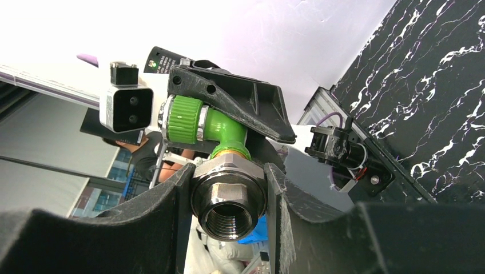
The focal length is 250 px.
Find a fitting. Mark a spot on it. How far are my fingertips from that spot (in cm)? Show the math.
Where the fingertips would meet: at (229, 168), depth ≈ 14.9 cm
Fitting: at (227, 199), depth ≈ 11.2 cm
Forward = object depth - fingertip depth = 11.2 - 14.9 = -3.7 cm
Right of the fingertips ≈ 0.1 cm
Down from the fingertips ≈ 0.9 cm
Straight-line distance = sqrt(forward^2 + right^2 + down^2) = sqrt((-3.7)^2 + 0.1^2 + 0.9^2) = 3.8 cm
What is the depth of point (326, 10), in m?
0.679
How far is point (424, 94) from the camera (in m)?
0.490
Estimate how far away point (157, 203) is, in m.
0.084
